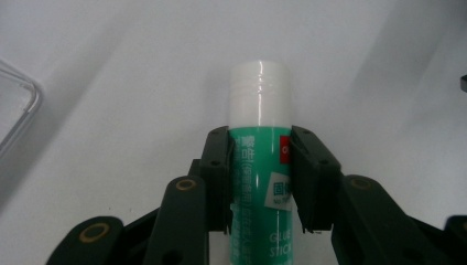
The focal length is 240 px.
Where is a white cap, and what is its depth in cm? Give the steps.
Location: (260, 80)
Opposite edges: (260, 61), (260, 125)
Span in pixels = 125 − 61 = 64 px
Physical span ≈ 2.2 cm
Depth = focal length × physical span ÷ span in pixels = 240 × 2.2 ÷ 64 = 8.2 cm
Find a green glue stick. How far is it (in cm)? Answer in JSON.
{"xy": [260, 125], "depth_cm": 7.8}
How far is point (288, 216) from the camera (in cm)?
7.8
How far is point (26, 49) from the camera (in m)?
0.117
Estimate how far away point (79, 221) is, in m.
0.108
